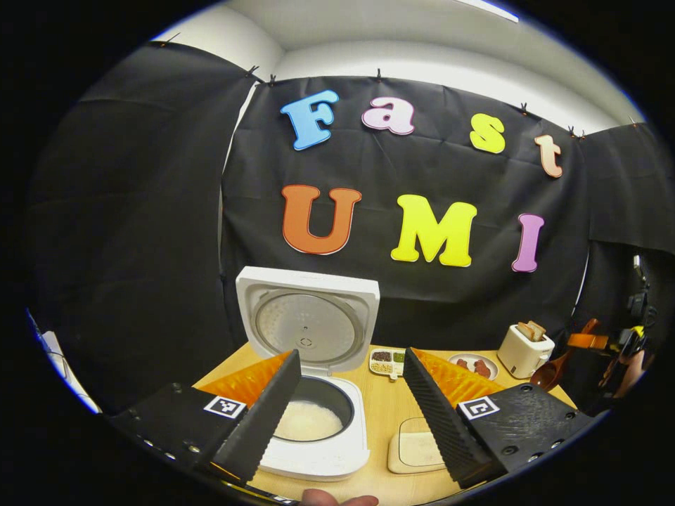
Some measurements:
Find the depth of the open rice cooker at (x=307, y=393).
39.5 centimeters or so.

Find the depth of the spot at pixel (x=180, y=200).
68.3 centimeters or so.

Find the depth of the table at (x=384, y=404).
43.6 centimeters or so.

Find the depth of the spot at pixel (x=223, y=256).
91.2 centimeters or so.

